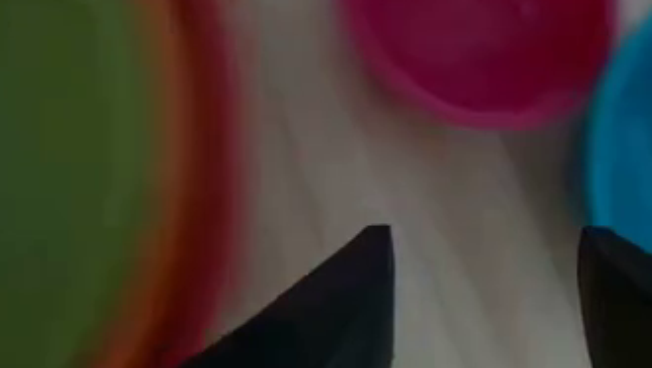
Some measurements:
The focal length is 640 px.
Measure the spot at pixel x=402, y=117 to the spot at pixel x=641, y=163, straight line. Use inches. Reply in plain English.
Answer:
Estimated: 4.5 in.
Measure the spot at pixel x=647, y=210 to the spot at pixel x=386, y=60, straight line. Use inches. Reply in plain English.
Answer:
Estimated: 5.7 in.
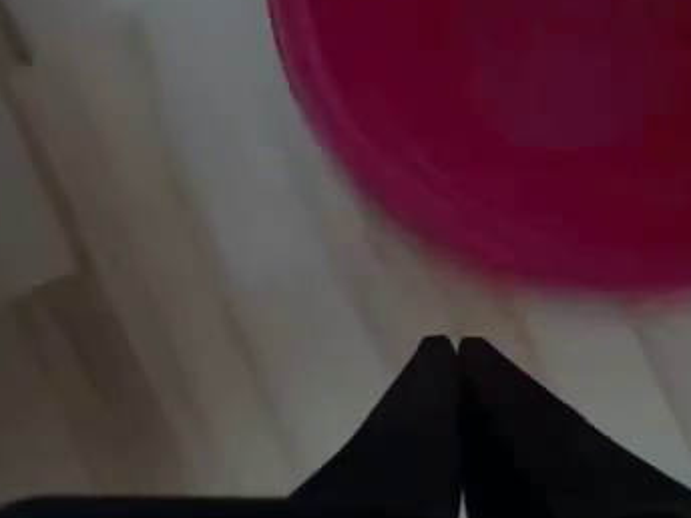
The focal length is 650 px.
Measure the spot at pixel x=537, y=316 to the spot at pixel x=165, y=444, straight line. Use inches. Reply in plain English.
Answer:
Estimated: 3.7 in.
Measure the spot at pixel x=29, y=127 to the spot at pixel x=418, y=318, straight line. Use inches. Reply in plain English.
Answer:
Estimated: 4.1 in.
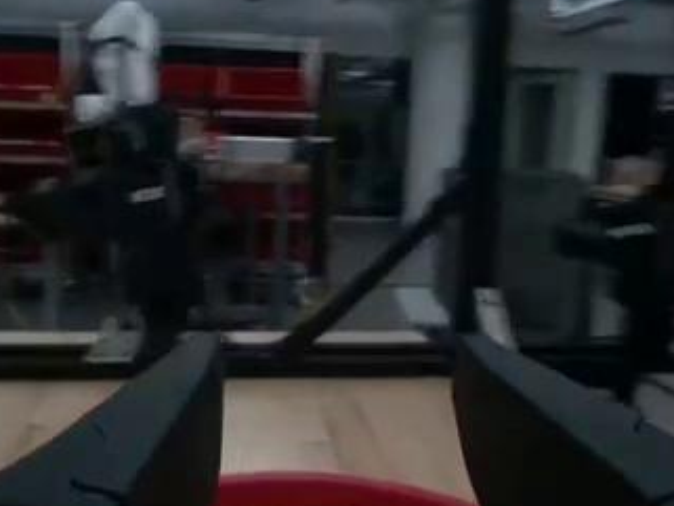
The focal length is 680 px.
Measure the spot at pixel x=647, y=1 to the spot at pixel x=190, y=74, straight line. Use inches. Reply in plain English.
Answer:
Estimated: 139.4 in.
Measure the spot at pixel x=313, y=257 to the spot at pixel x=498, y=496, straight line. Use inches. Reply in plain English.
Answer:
Estimated: 150.7 in.
